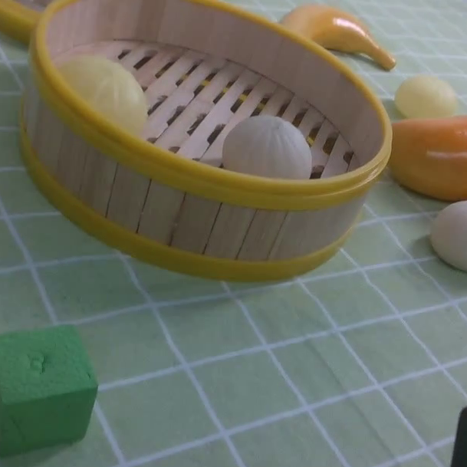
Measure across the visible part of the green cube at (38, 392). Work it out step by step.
True span ≈ 4.5 cm
Endpoints: (25, 331), (49, 445)
Span in the image = √((49 - 25)² + (445 - 331)²) = 116 px
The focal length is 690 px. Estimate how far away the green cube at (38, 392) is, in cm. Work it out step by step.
Distance from the camera = focal length × true span / span in the image = 690 × 4.5 / 116 = 26.8 cm
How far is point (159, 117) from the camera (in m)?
0.433
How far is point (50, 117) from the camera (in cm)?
35.6
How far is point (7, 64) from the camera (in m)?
0.467
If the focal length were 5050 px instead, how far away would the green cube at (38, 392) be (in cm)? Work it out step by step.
Distance from the camera = focal length × true span / span in the image = 5050 × 4.5 / 116 = 195.9 cm
